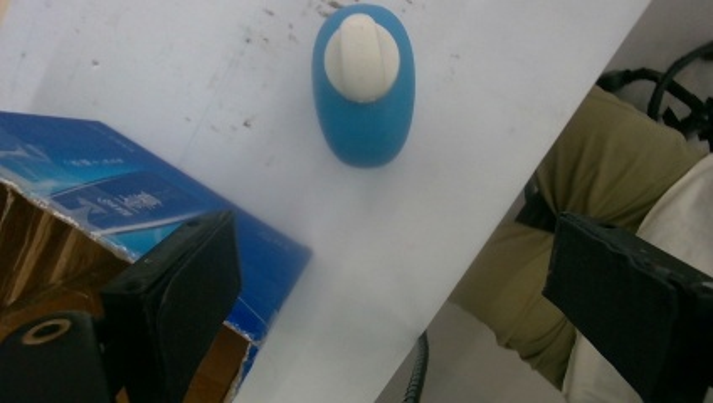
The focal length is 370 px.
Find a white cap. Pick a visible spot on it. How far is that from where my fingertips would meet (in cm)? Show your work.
Where the fingertips would meet: at (388, 226), depth ~ 11.4 cm
White cap: at (362, 61), depth ~ 15.2 cm
Ahead = object depth - fingertip depth = 15.2 - 11.4 = 3.8 cm
Right of the fingertips ~ -0.7 cm
Down from the fingertips ~ -6.6 cm
Straight-line distance = sqrt(ahead**2 + right**2 + down**2) = sqrt(3.8**2 + (-0.7)**2 + (-6.6)**2) = 7.6 cm
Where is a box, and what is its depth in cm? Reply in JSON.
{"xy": [95, 198], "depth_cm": 22.6}
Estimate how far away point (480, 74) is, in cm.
33.5
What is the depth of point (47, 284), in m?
0.268
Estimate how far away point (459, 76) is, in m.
0.336
